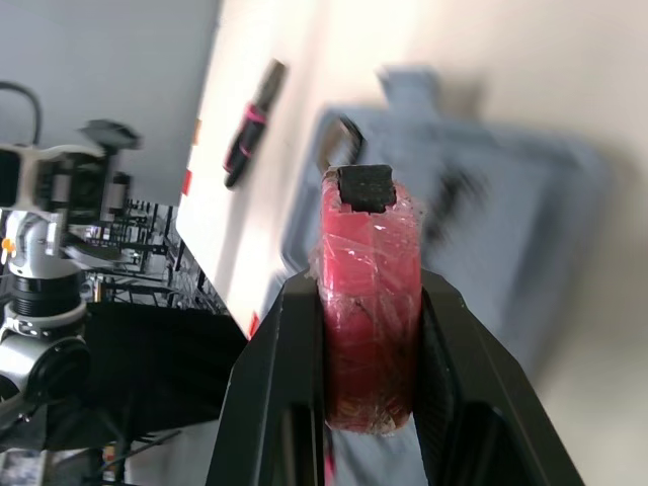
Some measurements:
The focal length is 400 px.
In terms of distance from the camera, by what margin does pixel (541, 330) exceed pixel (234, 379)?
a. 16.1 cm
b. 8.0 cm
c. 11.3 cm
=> b. 8.0 cm
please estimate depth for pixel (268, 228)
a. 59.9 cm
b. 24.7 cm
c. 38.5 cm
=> c. 38.5 cm
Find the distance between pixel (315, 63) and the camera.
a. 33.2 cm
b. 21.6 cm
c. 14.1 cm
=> a. 33.2 cm
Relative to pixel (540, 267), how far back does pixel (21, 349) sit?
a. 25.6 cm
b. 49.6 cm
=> a. 25.6 cm
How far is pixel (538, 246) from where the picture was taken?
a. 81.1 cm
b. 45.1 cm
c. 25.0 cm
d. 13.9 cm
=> d. 13.9 cm
